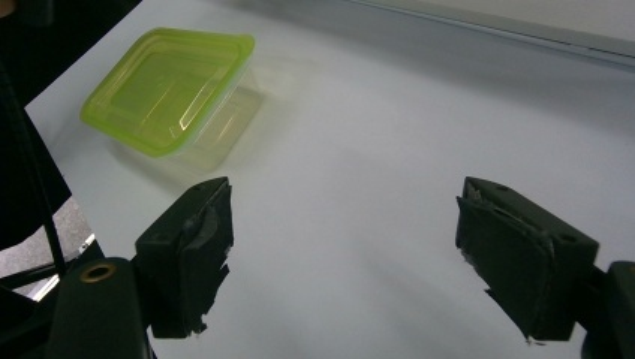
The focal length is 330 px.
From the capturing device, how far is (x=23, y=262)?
4.274 ft

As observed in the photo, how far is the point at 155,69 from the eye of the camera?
27.7 cm

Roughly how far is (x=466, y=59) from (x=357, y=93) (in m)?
0.077

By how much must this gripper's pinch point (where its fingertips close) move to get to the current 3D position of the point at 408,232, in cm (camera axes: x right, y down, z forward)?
(4.2, 2.3, 7.0)

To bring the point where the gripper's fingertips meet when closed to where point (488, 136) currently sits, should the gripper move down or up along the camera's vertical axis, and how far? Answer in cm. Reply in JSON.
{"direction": "up", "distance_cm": 3.1}

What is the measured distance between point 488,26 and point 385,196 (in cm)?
13.7

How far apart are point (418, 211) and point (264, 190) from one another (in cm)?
10.6

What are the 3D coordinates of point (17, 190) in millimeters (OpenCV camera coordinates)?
(-972, 38, 1049)

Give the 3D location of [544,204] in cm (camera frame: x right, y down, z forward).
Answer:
(11.5, 1.3, 16.4)

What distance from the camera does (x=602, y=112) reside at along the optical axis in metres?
0.174

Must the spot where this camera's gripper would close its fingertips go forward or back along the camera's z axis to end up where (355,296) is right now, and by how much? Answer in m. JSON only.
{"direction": "forward", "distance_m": 0.064}

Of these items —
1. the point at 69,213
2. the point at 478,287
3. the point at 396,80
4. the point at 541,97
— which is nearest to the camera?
the point at 478,287

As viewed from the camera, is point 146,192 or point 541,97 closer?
point 541,97

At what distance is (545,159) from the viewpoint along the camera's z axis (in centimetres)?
17.3

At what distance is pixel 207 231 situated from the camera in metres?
0.080

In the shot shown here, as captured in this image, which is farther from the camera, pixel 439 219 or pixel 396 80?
pixel 396 80

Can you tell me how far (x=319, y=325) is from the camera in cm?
17.6

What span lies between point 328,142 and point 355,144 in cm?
2.0

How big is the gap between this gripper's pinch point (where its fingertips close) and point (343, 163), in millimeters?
108

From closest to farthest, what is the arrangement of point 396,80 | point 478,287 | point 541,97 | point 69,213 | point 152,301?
point 152,301
point 478,287
point 541,97
point 396,80
point 69,213

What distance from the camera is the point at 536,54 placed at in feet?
0.665

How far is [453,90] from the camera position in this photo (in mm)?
214

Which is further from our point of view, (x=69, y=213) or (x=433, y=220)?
(x=69, y=213)

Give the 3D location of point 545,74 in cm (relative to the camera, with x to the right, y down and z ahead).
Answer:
(13.8, -6.4, 19.5)

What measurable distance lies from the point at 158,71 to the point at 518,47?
0.274m

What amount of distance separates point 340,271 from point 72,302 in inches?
5.64

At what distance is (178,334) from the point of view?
0.070 metres
